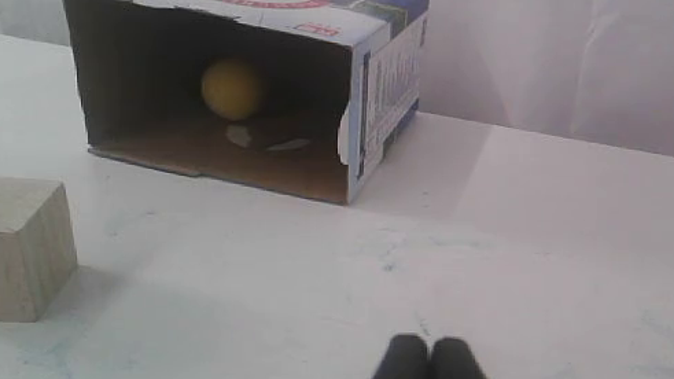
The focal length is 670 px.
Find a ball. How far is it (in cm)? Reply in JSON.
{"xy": [232, 88], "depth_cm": 67.9}
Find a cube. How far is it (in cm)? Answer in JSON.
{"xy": [26, 249], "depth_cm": 37.8}
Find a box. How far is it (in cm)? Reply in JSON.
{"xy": [383, 72], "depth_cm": 57.3}
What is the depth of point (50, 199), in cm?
40.1
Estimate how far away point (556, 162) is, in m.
0.675
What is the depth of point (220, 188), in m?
0.564
